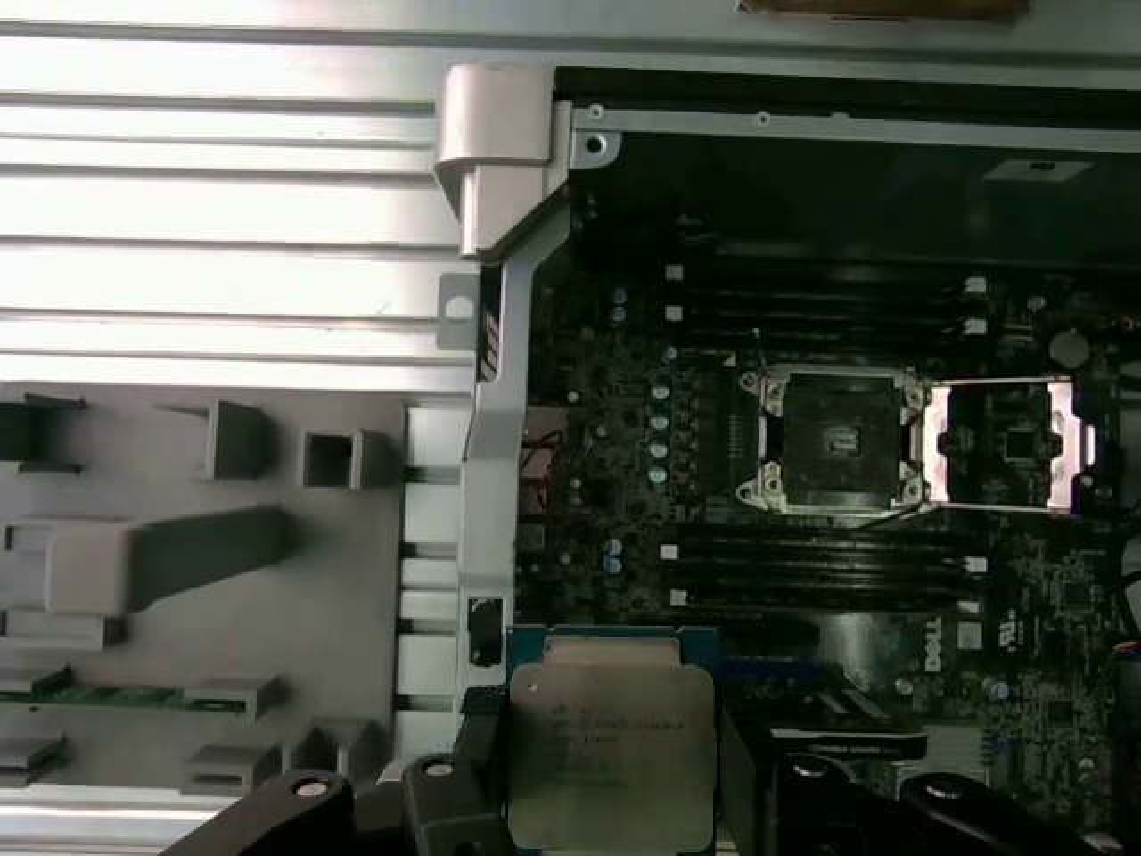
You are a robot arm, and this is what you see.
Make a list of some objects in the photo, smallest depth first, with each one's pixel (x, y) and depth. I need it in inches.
gray plastic tray: [218, 687], 13.7 in
computer motherboard: [895, 509], 13.9 in
CPU socket: [833, 441], 13.9 in
green circuit board: [642, 430], 14.0 in

